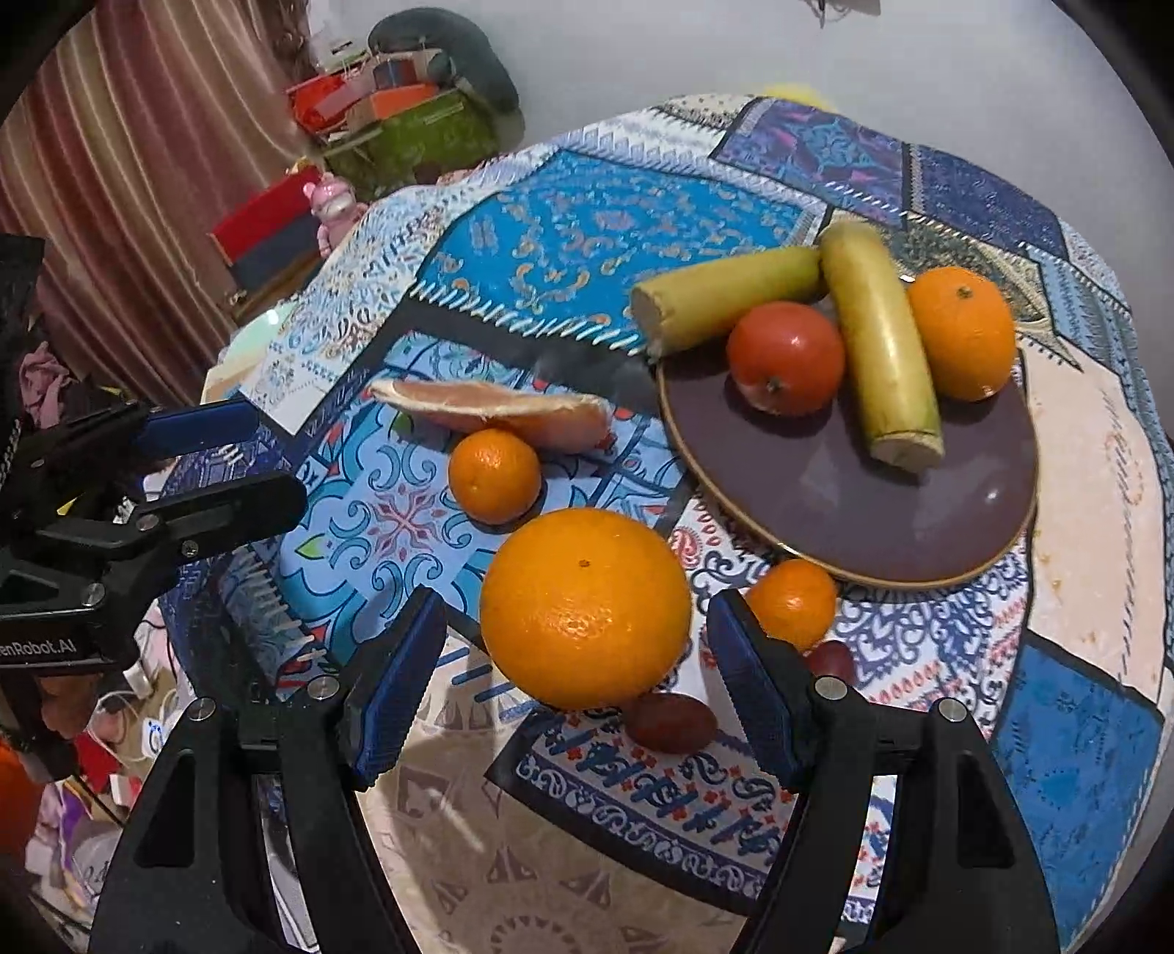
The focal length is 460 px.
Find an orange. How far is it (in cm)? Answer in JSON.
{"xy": [585, 597], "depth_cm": 11.1}
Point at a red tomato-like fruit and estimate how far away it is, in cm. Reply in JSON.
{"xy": [784, 352], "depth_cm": 15.4}
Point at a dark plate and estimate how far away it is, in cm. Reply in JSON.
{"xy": [800, 481], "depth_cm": 16.5}
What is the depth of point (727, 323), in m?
0.176
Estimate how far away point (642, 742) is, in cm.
12.2
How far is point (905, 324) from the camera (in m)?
0.142
